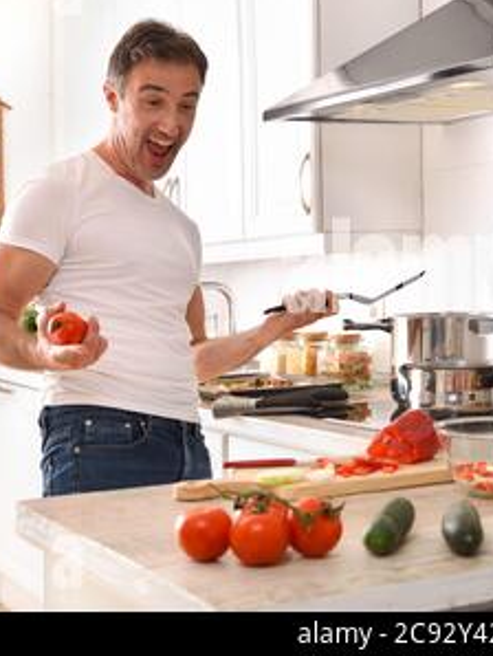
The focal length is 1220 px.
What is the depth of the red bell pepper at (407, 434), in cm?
191.0
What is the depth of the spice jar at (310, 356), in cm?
339.2
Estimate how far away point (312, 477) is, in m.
1.736
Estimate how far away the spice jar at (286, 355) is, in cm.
348.2
